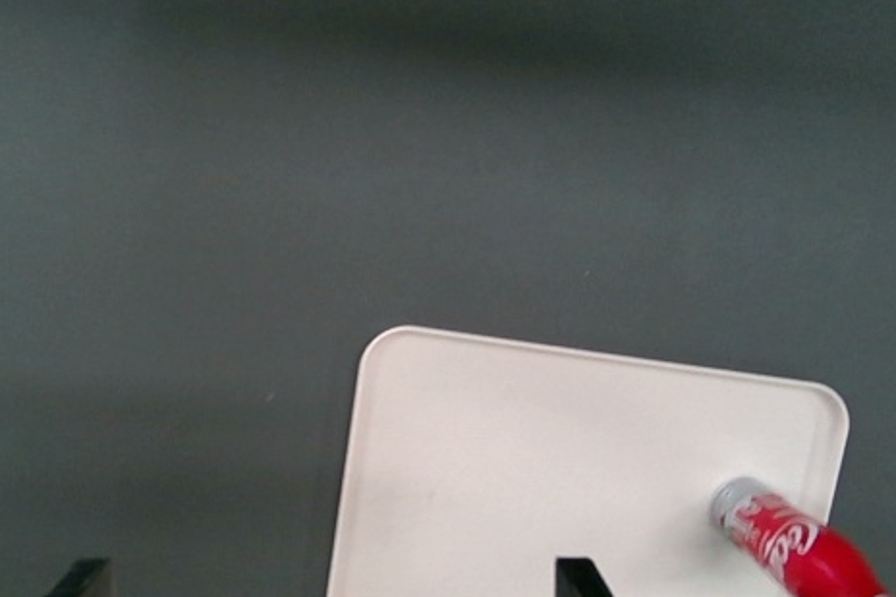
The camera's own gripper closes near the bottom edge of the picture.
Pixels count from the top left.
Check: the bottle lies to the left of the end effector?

no

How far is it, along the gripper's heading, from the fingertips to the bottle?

30.0 centimeters ahead.

